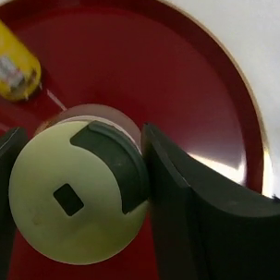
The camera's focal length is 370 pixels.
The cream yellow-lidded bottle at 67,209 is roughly 4.3cm across.
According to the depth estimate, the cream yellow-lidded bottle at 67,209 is 10.5cm from the camera.
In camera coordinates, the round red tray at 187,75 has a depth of 30.8cm.
